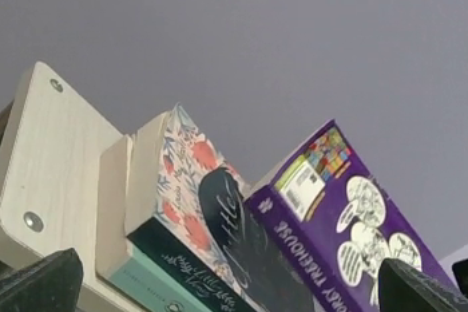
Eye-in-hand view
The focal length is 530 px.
Q1. Using clock directions with 12 straight ahead, is the purple cover at column 322, row 208 nearer 9 o'clock or 3 o'clock for someone in front of the camera facing it?
A1. 9 o'clock

Q2. Suppose the image is mirrored so that its left and right trade places. Is the teal book at column 123, row 265 then on the left or right side?
A2. right

Q3. If the right half of the photo were blacked out, could you still see the part of the purple cover at column 322, row 208?
A3. no

